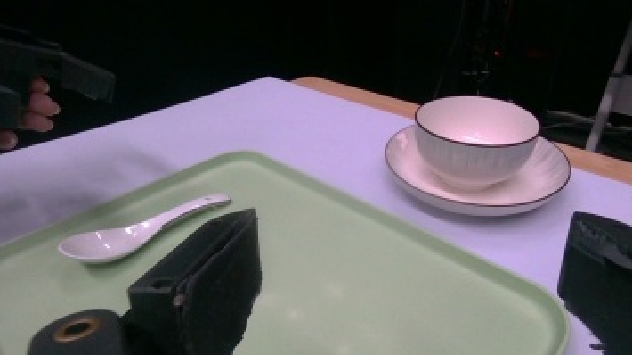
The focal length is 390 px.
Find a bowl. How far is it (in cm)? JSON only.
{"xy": [476, 131], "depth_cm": 39.8}
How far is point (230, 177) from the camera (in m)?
0.412
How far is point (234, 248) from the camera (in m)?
0.077
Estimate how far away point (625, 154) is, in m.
1.836
